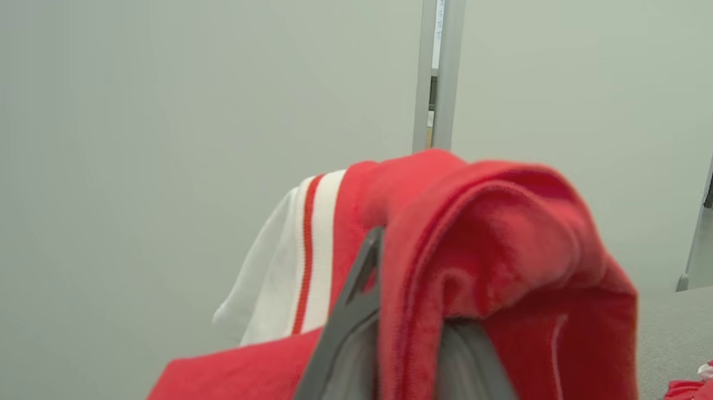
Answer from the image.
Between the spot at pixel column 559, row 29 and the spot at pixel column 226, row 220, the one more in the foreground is the spot at pixel column 226, row 220.
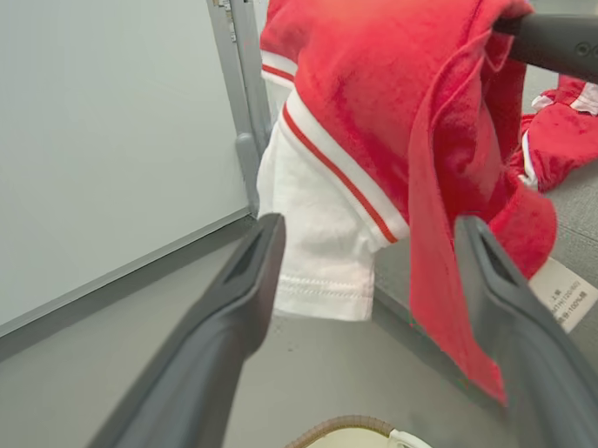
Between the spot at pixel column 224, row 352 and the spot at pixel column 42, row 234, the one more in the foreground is the spot at pixel column 224, row 352.
